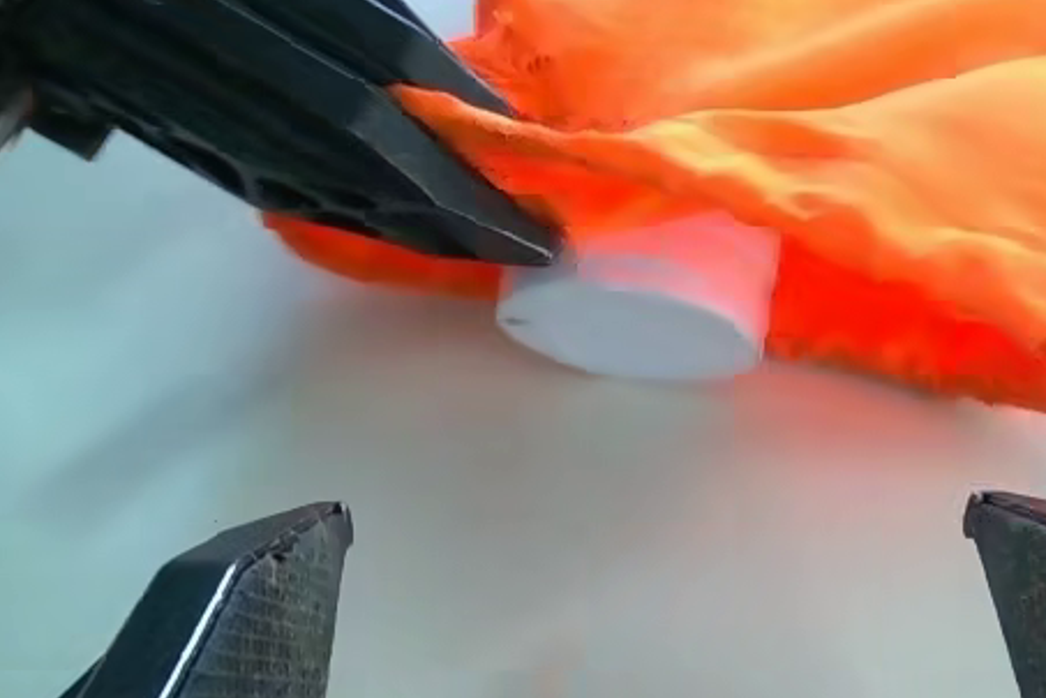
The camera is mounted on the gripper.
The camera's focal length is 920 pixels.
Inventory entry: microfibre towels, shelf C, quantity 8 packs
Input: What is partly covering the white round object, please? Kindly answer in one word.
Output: Cloth
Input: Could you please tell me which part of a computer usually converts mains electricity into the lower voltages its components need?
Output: The power supply unit
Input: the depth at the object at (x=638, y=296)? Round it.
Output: 0.14m, roughly.
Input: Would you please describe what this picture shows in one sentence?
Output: A black gripper holds the edge of a bright orange cloth beside a white round object on a pale surface, with the jaws of another gripper visible in the foreground.
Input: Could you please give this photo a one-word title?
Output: Unveiling
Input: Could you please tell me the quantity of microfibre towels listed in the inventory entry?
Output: The entry lists 8 packs of microfibre towels.
